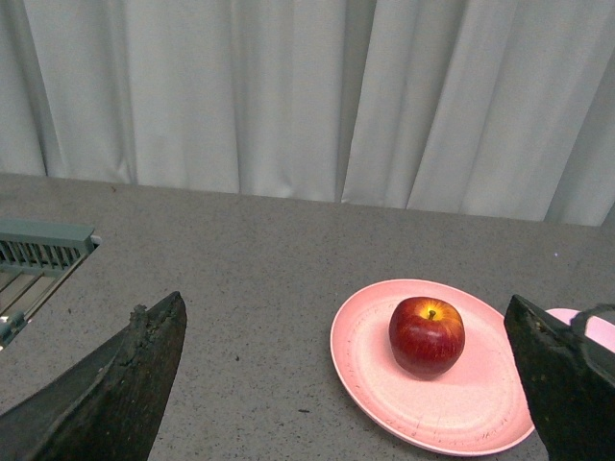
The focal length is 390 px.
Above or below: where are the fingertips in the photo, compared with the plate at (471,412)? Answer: above
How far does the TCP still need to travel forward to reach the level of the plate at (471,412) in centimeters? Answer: 16.2
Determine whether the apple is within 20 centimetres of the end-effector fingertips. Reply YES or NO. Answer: NO
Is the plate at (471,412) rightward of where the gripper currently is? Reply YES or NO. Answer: YES
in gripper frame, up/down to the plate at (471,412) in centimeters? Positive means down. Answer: +27.6
